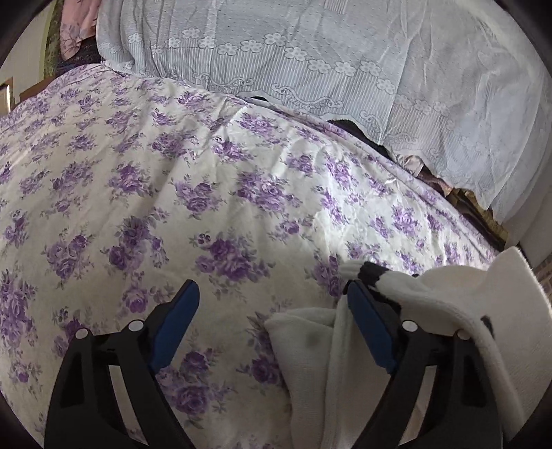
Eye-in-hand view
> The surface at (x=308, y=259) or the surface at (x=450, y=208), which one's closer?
The surface at (x=308, y=259).
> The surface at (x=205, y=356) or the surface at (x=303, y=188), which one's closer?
The surface at (x=205, y=356).
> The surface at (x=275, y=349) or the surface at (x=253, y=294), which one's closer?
The surface at (x=275, y=349).
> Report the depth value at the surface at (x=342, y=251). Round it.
0.24 m.
